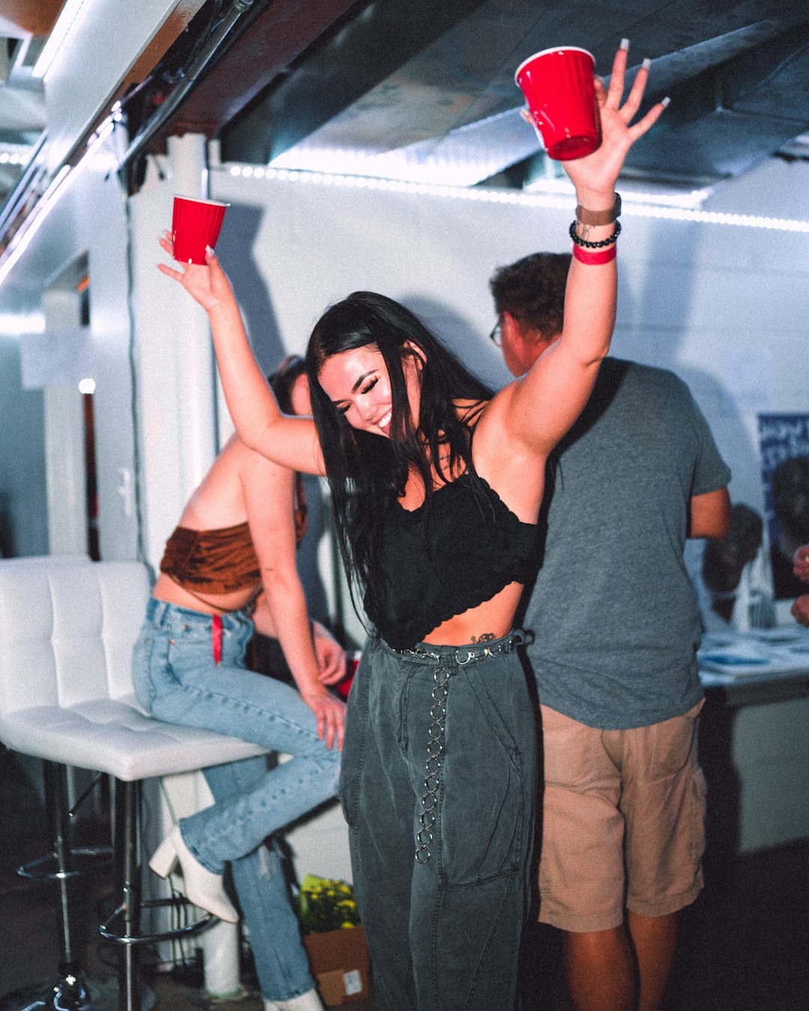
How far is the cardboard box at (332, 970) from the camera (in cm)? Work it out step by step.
Endpoints: (333, 930), (346, 1002)
Actual size ≈ 18.6 cm
Size in the image = √((346 - 333)² + (1002 - 930)²) = 73 px
Focal length ≈ 930 px
Depth = focal length · actual size / size in the image = 930 · 18.6 / 73 = 237.0 cm
